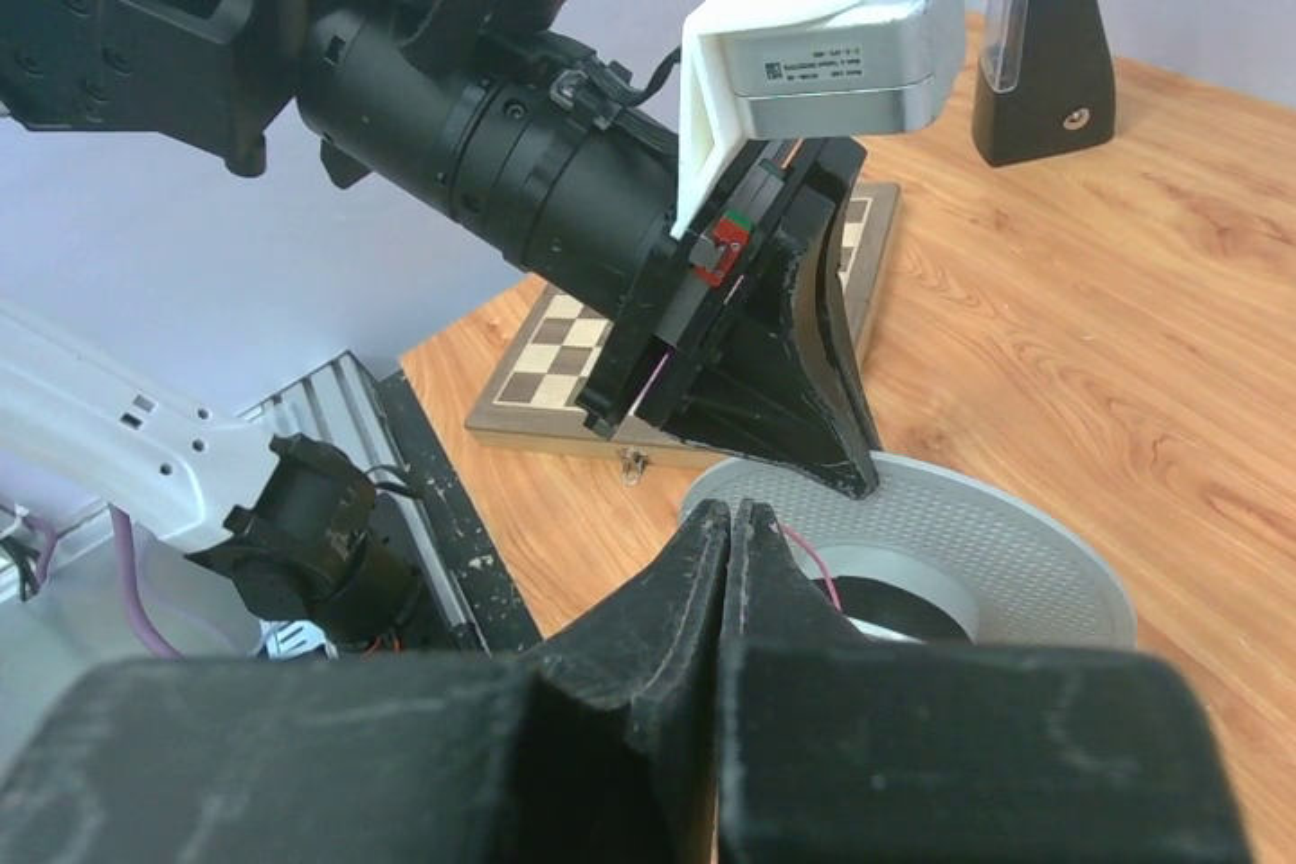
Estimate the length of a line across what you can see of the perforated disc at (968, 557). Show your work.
Physical size ≈ 15.8 cm
Endpoints: (736, 459), (1135, 628)
Apparent size = √((1135 − 736)² + (628 − 459)²) = 433 px
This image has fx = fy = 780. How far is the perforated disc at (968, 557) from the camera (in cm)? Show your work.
Depth = focal length × physical size ÷ apparent size = 780 × 15.8 ÷ 433 = 28.5 cm
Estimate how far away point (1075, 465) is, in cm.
47.1
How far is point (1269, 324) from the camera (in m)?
0.499
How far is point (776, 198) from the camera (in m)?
0.190
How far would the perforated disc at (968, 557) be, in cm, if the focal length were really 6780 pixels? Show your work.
Depth = focal length × physical size ÷ apparent size = 6780 × 15.8 ÷ 433 = 247.4 cm
